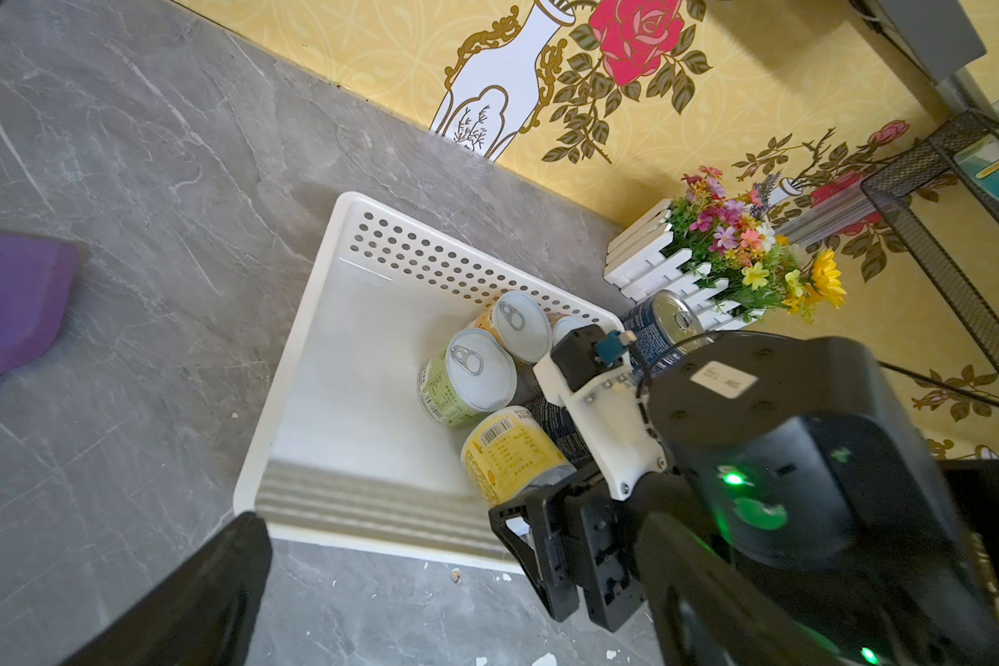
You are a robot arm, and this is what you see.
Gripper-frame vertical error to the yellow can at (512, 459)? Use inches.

down by 5.8 inches

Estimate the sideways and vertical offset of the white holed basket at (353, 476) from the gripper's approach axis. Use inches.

left by 3.1 inches, down by 6.7 inches

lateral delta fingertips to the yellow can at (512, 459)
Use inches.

right by 2.0 inches

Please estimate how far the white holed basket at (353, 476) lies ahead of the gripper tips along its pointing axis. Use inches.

approx. 6.7 inches

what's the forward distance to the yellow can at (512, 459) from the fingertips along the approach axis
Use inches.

approx. 6.5 inches

